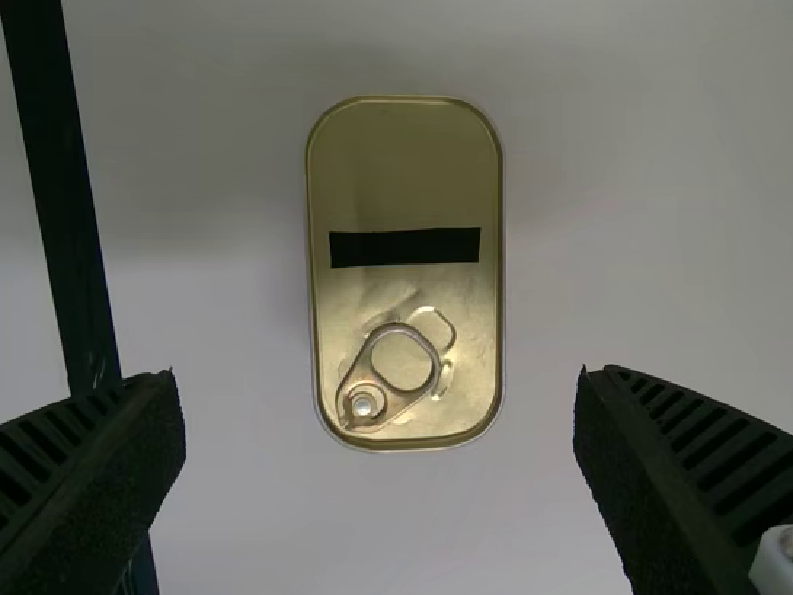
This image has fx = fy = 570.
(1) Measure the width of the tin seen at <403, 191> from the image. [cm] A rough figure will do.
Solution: 6cm
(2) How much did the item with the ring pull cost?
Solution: The photo doesn't show its price, so I can't tell.
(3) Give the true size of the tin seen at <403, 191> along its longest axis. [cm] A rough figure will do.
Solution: 10cm
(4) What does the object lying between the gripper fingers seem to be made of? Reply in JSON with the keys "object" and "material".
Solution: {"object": "tin", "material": "metal"}
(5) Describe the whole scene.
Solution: A gold-coloured rectangular tin with rounded corners and a ring pull lies on a plain pale surface, with a strip of black tape across its lid. Two dark, ridged gripper fingers reach in from the lower left and lower right. A long black strip runs down the left side of the view.
